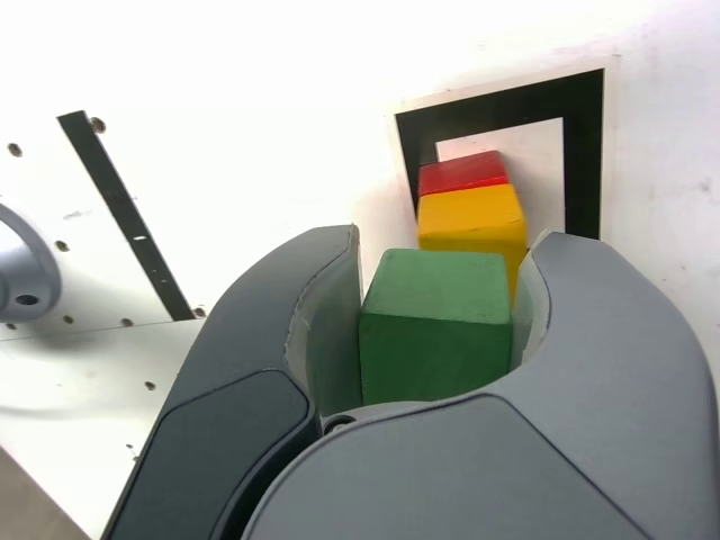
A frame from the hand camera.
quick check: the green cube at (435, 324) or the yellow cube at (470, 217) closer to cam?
Closer: the green cube
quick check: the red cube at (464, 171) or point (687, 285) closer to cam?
Closer: the red cube at (464, 171)
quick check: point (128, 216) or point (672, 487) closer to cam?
Closer: point (672, 487)
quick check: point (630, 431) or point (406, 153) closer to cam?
Closer: point (630, 431)
